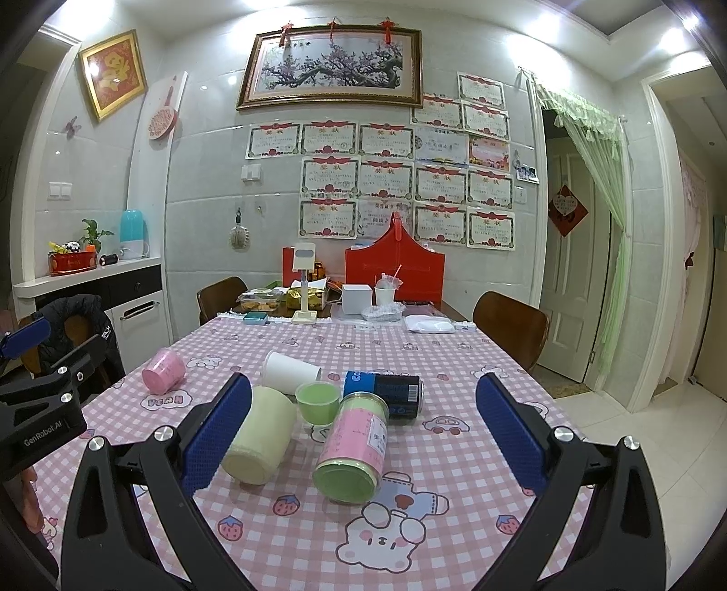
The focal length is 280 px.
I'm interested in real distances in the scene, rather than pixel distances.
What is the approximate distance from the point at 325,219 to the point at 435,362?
0.934m

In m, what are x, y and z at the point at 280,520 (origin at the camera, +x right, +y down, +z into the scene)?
(-0.082, 0.221, 0.202)

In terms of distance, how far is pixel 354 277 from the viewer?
3.791 ft

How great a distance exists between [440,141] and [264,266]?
1088 mm

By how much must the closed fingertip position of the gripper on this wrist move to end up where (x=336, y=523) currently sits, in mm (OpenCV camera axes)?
(-27, 186, 78)

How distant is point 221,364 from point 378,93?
1.373 metres

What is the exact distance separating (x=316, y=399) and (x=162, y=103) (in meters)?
1.910

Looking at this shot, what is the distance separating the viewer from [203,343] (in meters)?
0.615

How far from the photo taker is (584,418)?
4.185 ft

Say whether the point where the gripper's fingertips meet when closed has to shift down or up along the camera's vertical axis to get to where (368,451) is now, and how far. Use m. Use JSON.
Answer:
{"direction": "down", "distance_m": 0.116}

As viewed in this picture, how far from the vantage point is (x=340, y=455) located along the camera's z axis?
23.2 cm

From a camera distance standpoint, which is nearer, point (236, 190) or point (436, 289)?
point (436, 289)

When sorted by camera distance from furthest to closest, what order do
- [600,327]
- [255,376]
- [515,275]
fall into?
[600,327] → [515,275] → [255,376]

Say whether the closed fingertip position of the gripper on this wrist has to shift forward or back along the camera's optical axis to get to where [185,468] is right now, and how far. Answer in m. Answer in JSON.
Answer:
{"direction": "back", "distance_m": 0.072}

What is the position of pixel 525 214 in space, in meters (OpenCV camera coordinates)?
(0.880, -0.439, 1.290)

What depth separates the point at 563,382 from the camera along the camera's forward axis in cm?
176.8

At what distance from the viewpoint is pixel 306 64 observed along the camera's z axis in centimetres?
110.2

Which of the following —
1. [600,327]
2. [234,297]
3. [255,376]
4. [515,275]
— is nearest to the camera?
[255,376]

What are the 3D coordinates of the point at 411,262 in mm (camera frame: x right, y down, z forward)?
(198, -138, 1128)

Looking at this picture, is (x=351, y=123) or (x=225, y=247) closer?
(x=351, y=123)

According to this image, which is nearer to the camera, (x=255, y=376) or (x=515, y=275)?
(x=255, y=376)

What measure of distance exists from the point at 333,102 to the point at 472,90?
2.488 ft

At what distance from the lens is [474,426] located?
0.365 m

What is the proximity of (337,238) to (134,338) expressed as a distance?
1185mm

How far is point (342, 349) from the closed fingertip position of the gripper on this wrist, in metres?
0.527

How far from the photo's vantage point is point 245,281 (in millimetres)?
1359

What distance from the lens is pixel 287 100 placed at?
114.4cm
